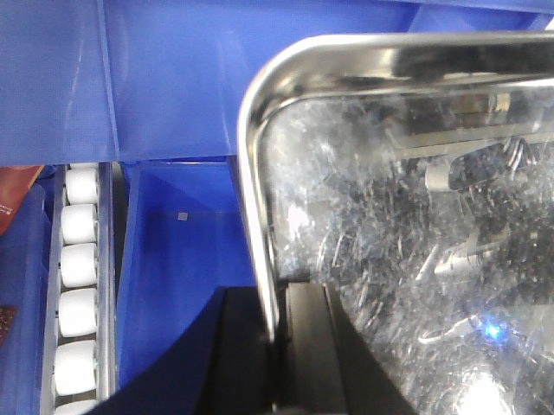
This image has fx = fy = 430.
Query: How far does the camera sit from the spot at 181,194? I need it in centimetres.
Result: 89.4
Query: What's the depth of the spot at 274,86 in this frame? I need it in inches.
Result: 5.7
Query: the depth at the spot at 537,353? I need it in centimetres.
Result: 17.0
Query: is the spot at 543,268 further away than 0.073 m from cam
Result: Yep
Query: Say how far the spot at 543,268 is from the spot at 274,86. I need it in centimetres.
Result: 13.0
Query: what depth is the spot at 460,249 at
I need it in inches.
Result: 6.3
